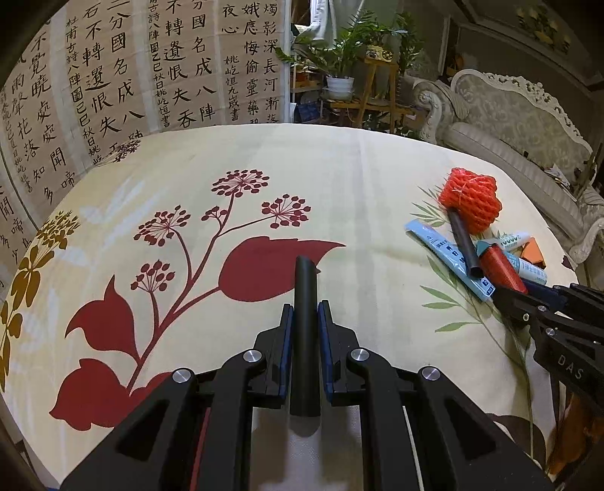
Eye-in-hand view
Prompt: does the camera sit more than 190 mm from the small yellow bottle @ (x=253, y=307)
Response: This image doesn't seem to have a small yellow bottle in it.

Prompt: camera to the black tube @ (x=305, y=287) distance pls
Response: From the viewpoint of this photo, the black tube @ (x=305, y=287) is 131 mm away.

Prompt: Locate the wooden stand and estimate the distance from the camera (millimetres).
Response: (x=378, y=83), 1040 mm

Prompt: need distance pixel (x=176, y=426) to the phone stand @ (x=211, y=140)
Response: I can't see the phone stand here.

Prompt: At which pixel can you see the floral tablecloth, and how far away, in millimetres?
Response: (x=340, y=181), 223 mm

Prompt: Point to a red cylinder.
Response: (x=504, y=266)

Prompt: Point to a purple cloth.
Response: The camera can't see the purple cloth from here.

